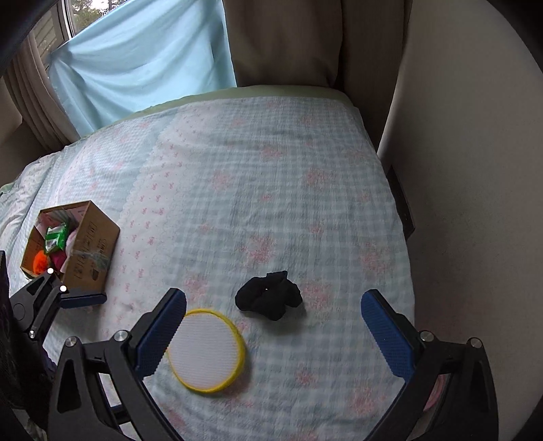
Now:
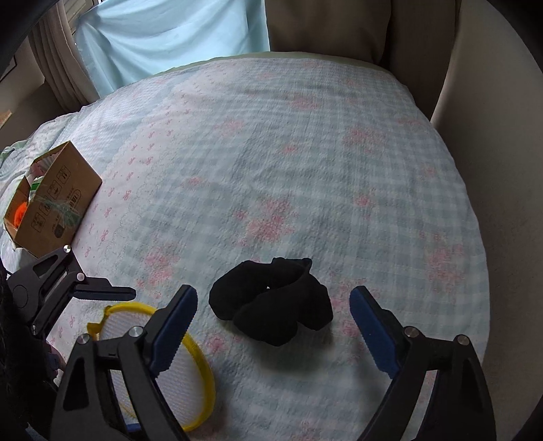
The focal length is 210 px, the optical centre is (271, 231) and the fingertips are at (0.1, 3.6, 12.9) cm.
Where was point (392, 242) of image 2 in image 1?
[336, 253]
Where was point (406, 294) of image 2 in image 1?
[347, 283]
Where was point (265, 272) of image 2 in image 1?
[264, 281]
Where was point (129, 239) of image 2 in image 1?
[164, 273]
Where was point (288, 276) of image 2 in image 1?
[276, 282]
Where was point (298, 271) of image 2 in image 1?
[281, 278]
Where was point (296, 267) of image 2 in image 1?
[279, 276]
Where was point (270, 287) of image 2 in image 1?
[267, 288]
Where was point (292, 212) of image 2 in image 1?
[273, 243]
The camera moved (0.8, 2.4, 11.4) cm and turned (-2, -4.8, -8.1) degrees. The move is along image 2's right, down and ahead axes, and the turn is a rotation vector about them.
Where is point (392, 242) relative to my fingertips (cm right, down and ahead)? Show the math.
In image 1: (336, 253)
Lens distortion: too large to triangulate
Estimated depth ~ 14.7 cm
Right of the camera ~ 9.7 cm
Down from the camera ~ 0.9 cm
From the fingertips = (right, down, depth) - fingertips = (9.7, 0.9, 14.7) - (0.1, 3.6, 12.9) = (9.6, -2.7, 1.8) cm
Between the fingers? no
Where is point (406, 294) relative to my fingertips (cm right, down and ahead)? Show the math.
In image 1: (347, 283)
Lens distortion: too large to triangulate
Estimated depth ~ 12.6 cm
Right of the camera ~ 9.9 cm
Down from the camera ~ 4.6 cm
From the fingertips = (right, down, depth) - fingertips = (9.9, 4.6, 12.6) - (0.1, 3.6, 12.9) = (9.8, 1.0, -0.3) cm
Between the fingers? no
